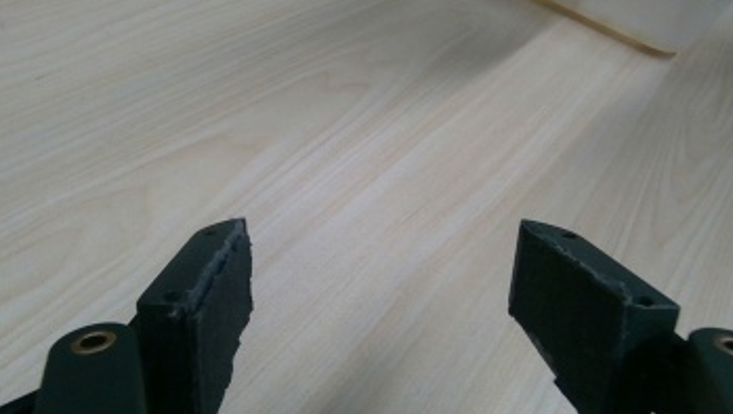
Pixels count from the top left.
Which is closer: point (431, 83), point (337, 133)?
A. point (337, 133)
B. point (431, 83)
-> A
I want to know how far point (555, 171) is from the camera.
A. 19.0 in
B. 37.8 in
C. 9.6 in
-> C
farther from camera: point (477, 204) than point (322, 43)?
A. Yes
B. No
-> B
